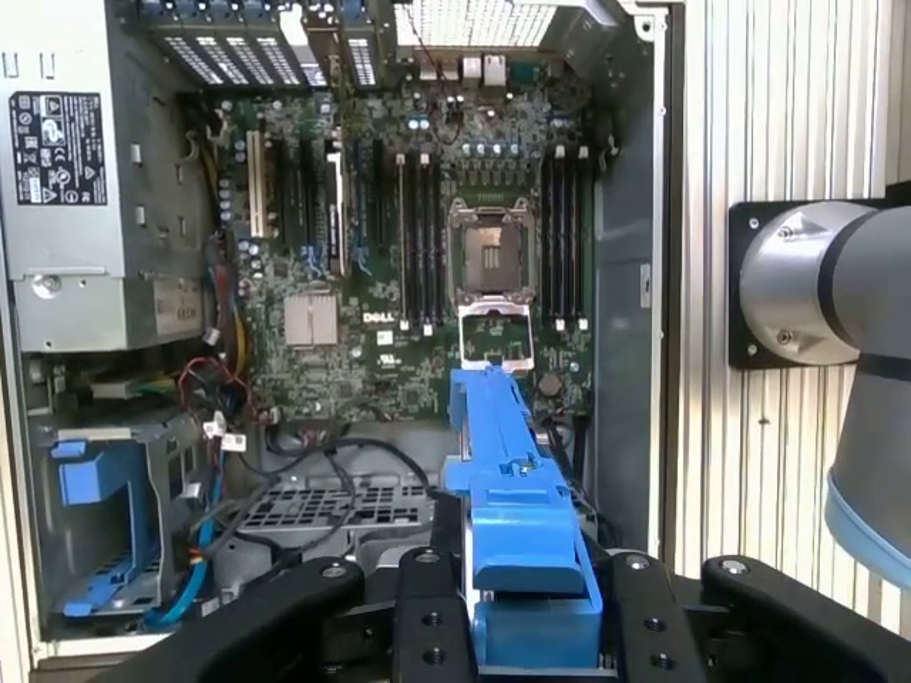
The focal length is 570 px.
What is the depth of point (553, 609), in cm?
10.1
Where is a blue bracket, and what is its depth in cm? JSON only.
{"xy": [506, 528], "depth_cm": 11.0}
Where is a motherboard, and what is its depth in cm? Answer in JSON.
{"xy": [414, 256], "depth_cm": 49.4}
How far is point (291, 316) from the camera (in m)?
0.489
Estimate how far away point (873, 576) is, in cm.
59.0
